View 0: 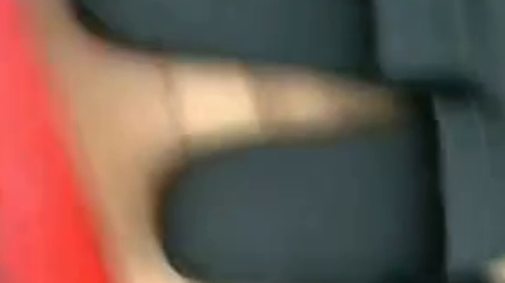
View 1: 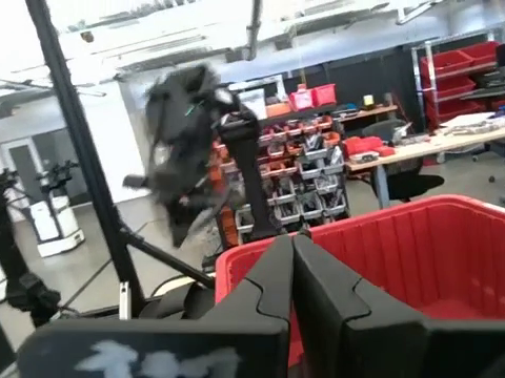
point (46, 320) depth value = 837 mm
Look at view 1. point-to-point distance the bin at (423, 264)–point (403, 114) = 4527 mm
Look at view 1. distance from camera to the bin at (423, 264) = 581 mm
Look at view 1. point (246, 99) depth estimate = 2264 mm
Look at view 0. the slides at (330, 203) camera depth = 354 mm
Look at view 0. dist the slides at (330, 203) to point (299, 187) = 22 mm
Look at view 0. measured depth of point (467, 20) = 368 mm
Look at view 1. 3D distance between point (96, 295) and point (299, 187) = 2017 mm
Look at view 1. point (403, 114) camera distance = 4589 mm
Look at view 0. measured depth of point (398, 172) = 362 mm
